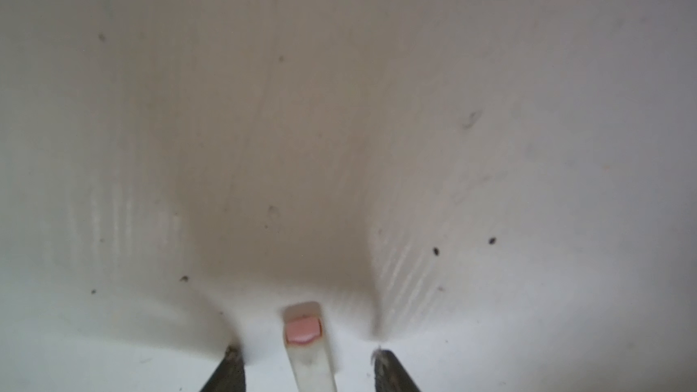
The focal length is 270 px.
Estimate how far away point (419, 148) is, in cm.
6.8
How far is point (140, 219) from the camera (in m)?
0.067
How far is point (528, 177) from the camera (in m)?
0.076
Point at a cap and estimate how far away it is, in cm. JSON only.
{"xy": [312, 374], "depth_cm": 10.0}
